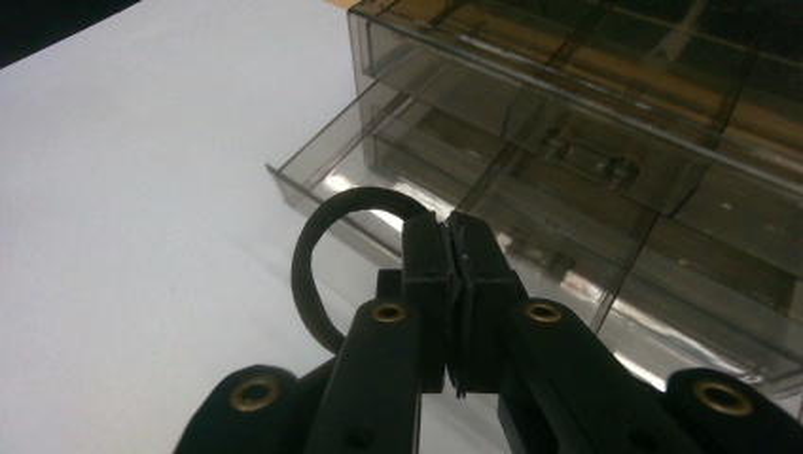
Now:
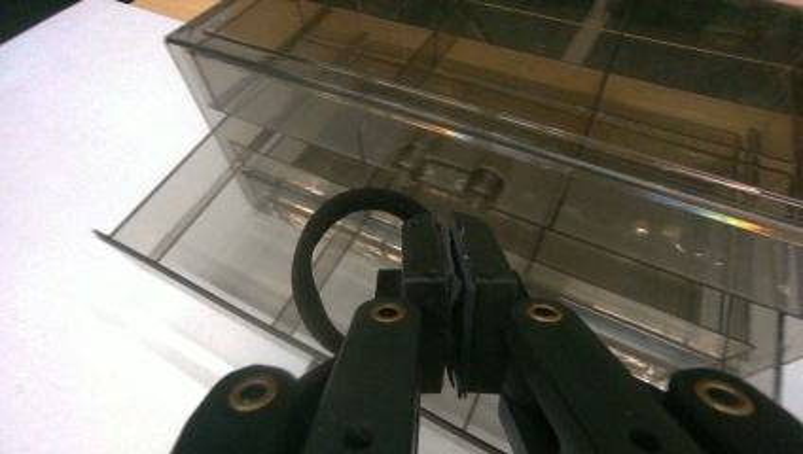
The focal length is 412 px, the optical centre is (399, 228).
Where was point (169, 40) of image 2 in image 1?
[351, 11]
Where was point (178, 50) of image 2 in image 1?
[356, 20]
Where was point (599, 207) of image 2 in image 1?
[725, 200]
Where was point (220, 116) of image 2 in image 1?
[370, 82]
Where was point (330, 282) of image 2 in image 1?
hidden
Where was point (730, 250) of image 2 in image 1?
out of view
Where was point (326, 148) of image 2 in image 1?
[467, 121]
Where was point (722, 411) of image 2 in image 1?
on the gripper
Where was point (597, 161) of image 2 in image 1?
[737, 159]
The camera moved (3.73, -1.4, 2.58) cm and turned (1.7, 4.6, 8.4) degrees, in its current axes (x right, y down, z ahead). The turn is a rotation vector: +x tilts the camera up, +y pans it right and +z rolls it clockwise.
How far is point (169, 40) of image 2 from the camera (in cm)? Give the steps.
Match in image 1: (351, 11)
Lens distortion: small
Corrected for the turn = (351, 11) rotated by (-1.7, -4.6, -8.4) degrees = (288, 35)
Parallax in x = 288 - 169 = 119 px
Pixels from centre = 288 - 399 = -111 px
Depth = (focal length * move right - pixels from centre * move ahead) / parallax = (412 * 3.73 - (-111) * 2.58) / 119 = (1536.76 - (-286.38)) / 119 = 1823.14 / 119 = 15.3 cm
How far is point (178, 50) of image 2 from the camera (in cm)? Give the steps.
Match in image 1: (356, 20)
Lens distortion: small
Corrected for the turn = (356, 20) rotated by (-1.7, -4.6, -8.4) degrees = (294, 43)
Parallax in x = 294 - 178 = 116 px
Pixels from centre = 294 - 399 = -105 px
Depth = (focal length * move right - pixels from centre * move ahead) / parallax = (412 * 3.73 - (-105) * 2.58) / 116 = (1536.76 - (-270.9)) / 116 = 1807.66 / 116 = 15.6 cm
